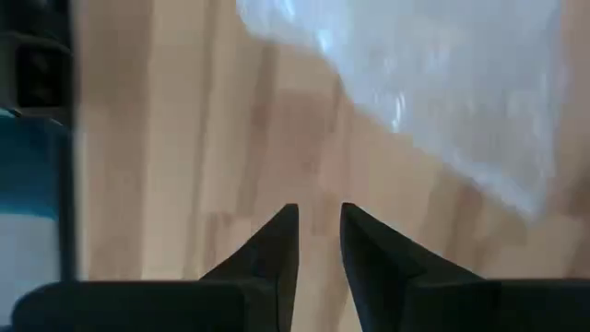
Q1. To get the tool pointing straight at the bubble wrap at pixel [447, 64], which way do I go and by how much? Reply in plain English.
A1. 97 mm to the right and 50 mm up in the gripper's frame.

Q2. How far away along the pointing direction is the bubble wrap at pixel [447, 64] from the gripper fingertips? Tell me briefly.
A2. About 125 mm.

